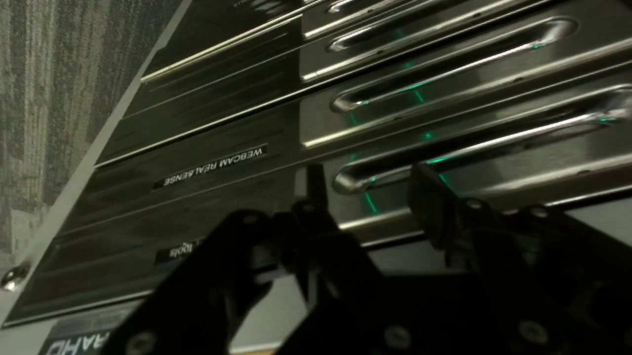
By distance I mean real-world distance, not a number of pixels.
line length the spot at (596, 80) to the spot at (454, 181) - 7.6 centimetres
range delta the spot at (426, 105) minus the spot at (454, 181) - 3.2 centimetres
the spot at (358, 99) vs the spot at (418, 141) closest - The spot at (418, 141)
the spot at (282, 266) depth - 11.9 centimetres
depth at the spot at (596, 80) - 16.0 centimetres
